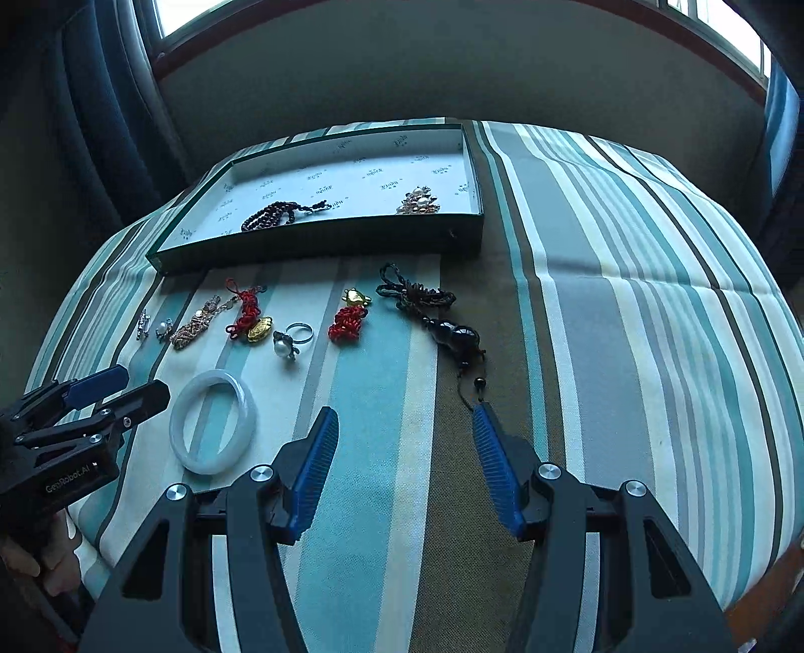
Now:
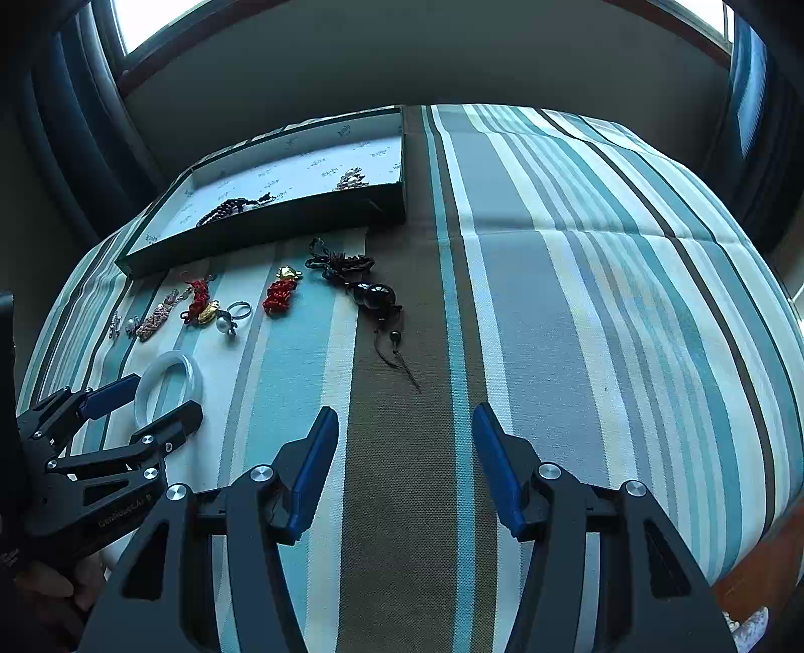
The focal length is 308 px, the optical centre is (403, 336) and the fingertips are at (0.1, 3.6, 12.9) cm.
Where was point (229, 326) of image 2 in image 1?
[289, 351]
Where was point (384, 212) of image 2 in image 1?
[461, 243]
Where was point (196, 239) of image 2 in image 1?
[241, 242]
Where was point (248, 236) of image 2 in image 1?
[304, 248]
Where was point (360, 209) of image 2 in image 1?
[435, 237]
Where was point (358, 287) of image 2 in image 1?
[440, 326]
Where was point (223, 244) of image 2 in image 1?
[273, 252]
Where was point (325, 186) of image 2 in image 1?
[388, 201]
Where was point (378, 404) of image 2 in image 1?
[459, 452]
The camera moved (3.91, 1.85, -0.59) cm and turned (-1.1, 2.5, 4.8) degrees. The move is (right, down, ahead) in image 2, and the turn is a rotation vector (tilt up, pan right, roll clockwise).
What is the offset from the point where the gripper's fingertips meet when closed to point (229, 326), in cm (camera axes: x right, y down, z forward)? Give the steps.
In image 1: (289, 351)
Lens distortion: too large to triangulate
Estimated depth: about 17.8 cm
Right of the camera: about -11.4 cm
Down from the camera: about -0.7 cm
From the fingertips = (right, down, depth) - fingertips = (-11.4, -0.7, 17.8) - (0.1, 3.6, 12.9) = (-11.5, -4.3, 4.9) cm
Would closing now pinch that exact spot? no
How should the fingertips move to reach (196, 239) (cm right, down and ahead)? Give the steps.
In image 1: (241, 242)
Lens distortion: too large to triangulate
Estimated depth: about 21.8 cm
Right of the camera: about -18.5 cm
Down from the camera: about -8.7 cm
From the fingertips = (right, down, depth) - fingertips = (-18.5, -8.7, 21.8) - (0.1, 3.6, 12.9) = (-18.6, -12.3, 8.9) cm
Would closing now pinch that exact spot? no
